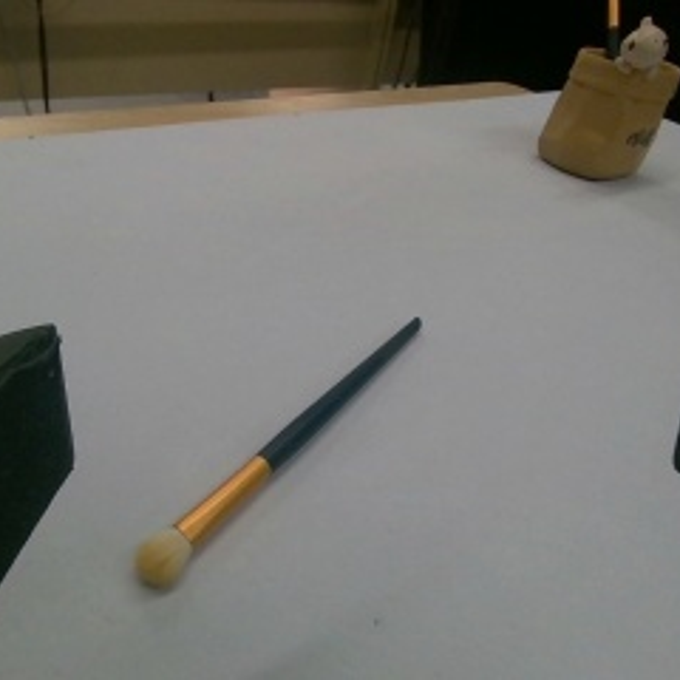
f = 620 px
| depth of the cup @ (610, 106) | 421mm. |
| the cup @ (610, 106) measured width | 76mm. |
